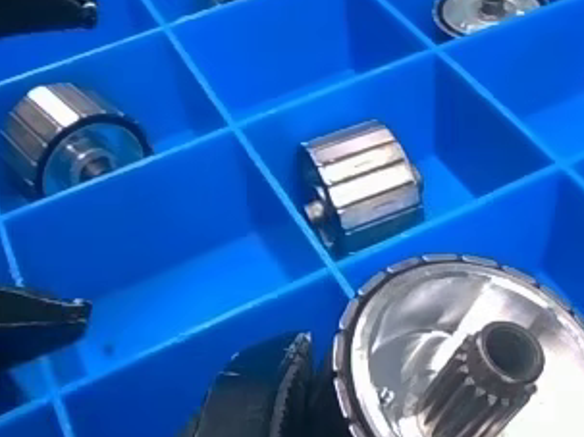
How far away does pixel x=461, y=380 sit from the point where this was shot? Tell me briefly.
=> The distance from the camera to pixel x=461, y=380 is 3.0 in.
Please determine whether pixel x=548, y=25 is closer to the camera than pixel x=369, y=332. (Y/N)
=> N
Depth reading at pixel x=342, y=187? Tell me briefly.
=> The range from the camera to pixel x=342, y=187 is 6.8 in.
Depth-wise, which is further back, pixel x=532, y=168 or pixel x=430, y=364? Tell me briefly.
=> Of pixel x=532, y=168 and pixel x=430, y=364, the more remote from the camera is pixel x=532, y=168.
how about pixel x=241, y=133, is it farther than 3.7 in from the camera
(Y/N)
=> Y
